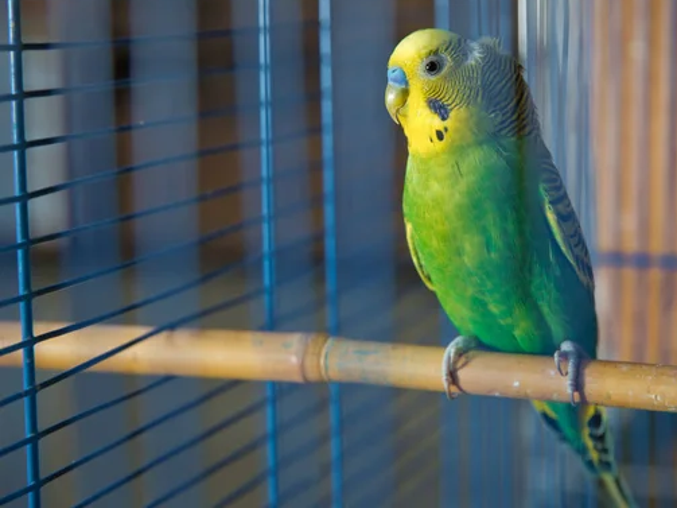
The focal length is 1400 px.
| measured depth of the green parrot at [498, 223] | 35.0 centimeters |
| range to the surface at [510, 241] | 35.2 centimeters |
| the surface at [504, 324] range from camera | 36.6 centimeters |
| the surface at [485, 268] depth value | 35.6 centimeters |
| distance from camera to the surface at [458, 159] | 34.8 centimeters |
| distance from the surface at [504, 324] to the green parrot at [498, 223] | 3.0 centimeters |
